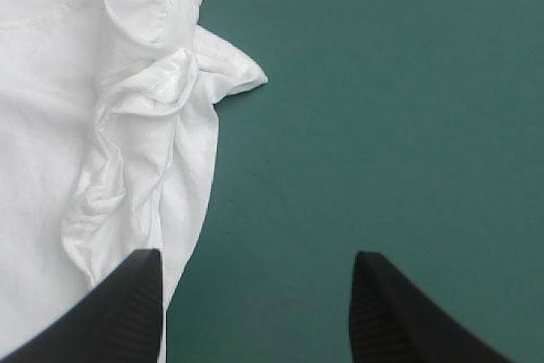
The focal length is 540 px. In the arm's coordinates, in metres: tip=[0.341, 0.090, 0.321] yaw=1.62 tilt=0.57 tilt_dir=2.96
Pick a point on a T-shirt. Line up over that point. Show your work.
T-shirt: at (62, 76)
Going straight down, the gripper lands at: (197, 264)
Error right in the image ~ -0.092 m
Error up in the image ~ 0.117 m
Image right, in the arm's axes = (cos(yaw), sin(yaw)) = (cos(1.62), sin(1.62)) = (-0.049, 0.999)
Image up, in the arm's axes = (-sin(yaw), cos(yaw)) = (-0.999, -0.049)
Move = error right * image right + error up * image up = -0.092 * (-0.049, 0.999) + 0.117 * (-0.999, -0.049) = (-0.112, -0.098) m
New position = tip + move = (0.341, 0.090) + (-0.112, -0.098) = (0.229, -0.008) m
Length of the move = sqrt((-0.112)**2 + (-0.098)**2) = 0.149 m
Lined up to begin with (within 0.02 m)? 0.149 >= 0.02, so no
